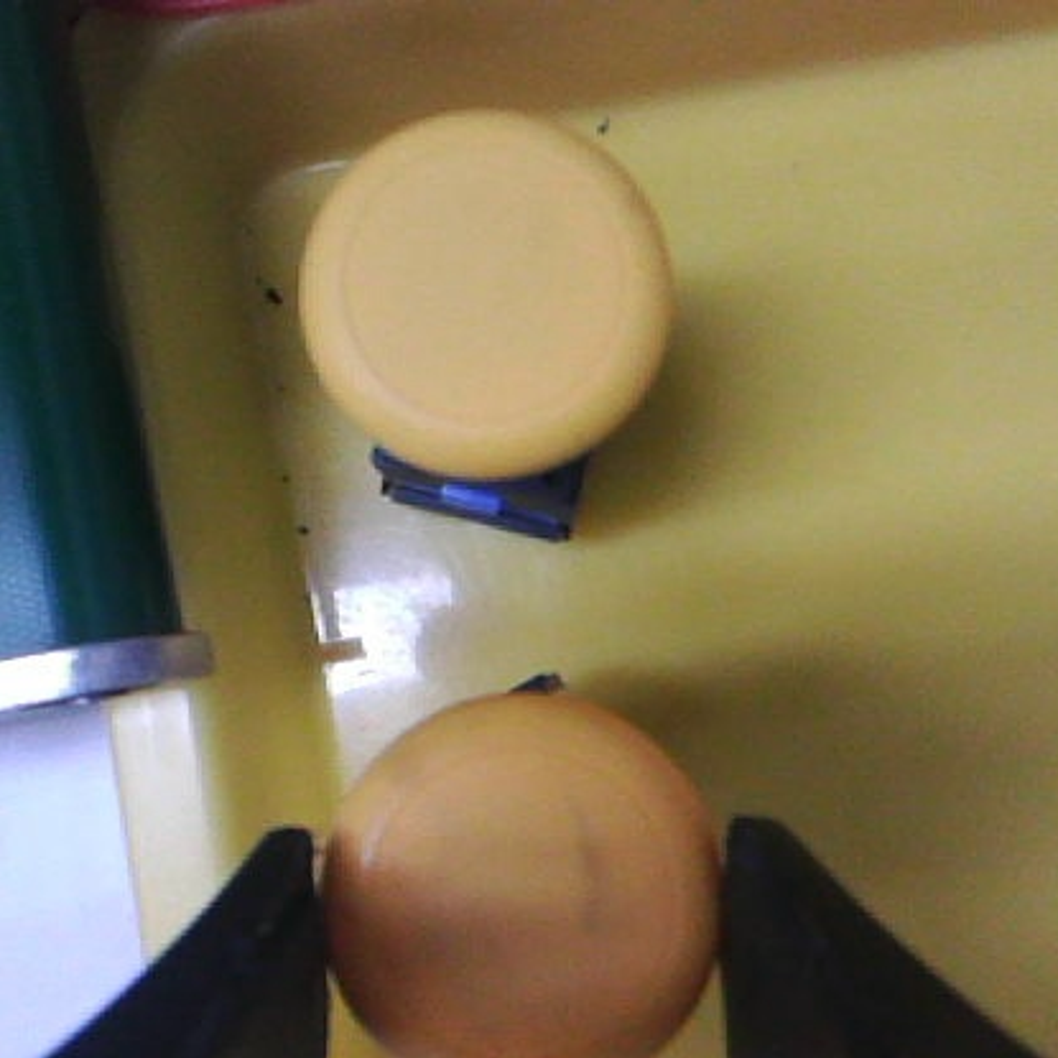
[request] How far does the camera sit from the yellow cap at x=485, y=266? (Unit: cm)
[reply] 13.2
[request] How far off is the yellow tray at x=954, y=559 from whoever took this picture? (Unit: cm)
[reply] 20.6
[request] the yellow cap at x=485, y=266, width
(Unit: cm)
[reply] 3.9
